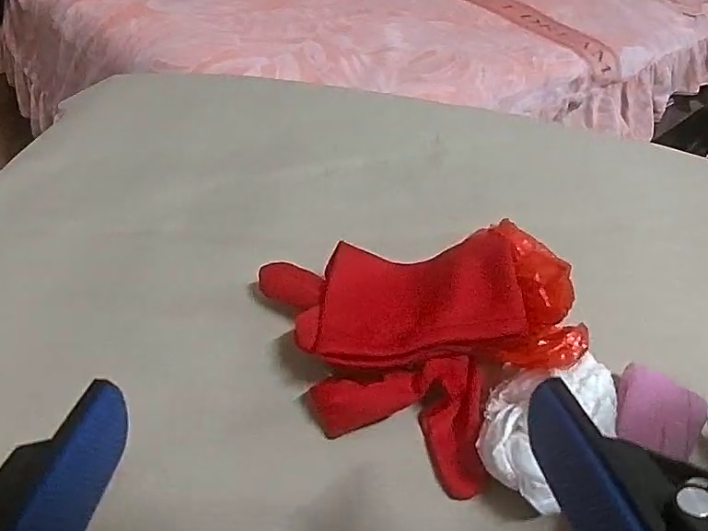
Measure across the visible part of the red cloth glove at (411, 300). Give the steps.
True size ≈ 8.5 cm
Edge pixels: (303, 310), (521, 291)
Size in pixels = √((521 - 303)² + (310 - 291)²) = 219 px
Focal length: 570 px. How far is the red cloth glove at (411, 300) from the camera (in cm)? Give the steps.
Depth = focal length × true size / size in pixels = 570 × 8.5 / 219 = 22.1 cm
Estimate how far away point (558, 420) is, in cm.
10.1
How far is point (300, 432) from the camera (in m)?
0.205
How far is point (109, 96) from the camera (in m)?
0.433
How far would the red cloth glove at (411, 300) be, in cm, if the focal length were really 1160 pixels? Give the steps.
Depth = focal length × true size / size in pixels = 1160 × 8.5 / 219 = 45.0 cm
